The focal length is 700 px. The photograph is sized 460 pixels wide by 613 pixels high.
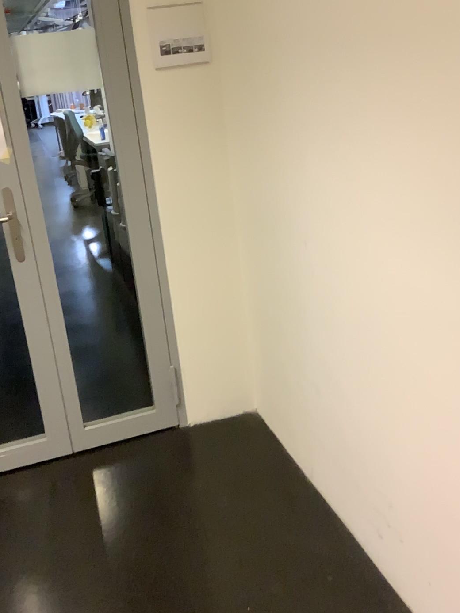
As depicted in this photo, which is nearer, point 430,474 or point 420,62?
point 420,62

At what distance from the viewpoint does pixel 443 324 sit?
5.04ft

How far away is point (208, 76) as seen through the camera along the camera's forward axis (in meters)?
2.63

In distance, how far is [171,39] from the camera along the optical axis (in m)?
2.55

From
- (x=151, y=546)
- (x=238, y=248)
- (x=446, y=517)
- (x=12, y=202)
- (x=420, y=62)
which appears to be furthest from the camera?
(x=238, y=248)

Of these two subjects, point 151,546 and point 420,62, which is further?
point 151,546

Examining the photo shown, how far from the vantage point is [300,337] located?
7.91 ft

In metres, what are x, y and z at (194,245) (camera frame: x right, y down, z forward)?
(-0.14, -0.25, 2.84)

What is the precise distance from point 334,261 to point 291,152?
0.39 meters

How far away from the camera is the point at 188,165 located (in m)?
2.73

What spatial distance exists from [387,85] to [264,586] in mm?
1485

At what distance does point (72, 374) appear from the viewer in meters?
3.62

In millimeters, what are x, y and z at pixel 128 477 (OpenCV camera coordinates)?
(-393, 661, 2763)

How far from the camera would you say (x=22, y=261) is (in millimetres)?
2657

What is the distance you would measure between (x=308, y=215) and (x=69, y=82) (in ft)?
3.55

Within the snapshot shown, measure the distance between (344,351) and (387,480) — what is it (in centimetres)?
38

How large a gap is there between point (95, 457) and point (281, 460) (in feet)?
2.52

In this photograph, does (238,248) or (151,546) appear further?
(238,248)

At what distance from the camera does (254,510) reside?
2500mm

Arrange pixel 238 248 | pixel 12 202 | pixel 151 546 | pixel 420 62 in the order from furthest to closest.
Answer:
pixel 238 248 > pixel 12 202 > pixel 151 546 > pixel 420 62

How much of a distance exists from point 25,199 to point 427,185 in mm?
1635

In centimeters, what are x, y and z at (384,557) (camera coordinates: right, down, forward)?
(45, 73, 211)

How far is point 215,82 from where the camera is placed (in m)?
2.64
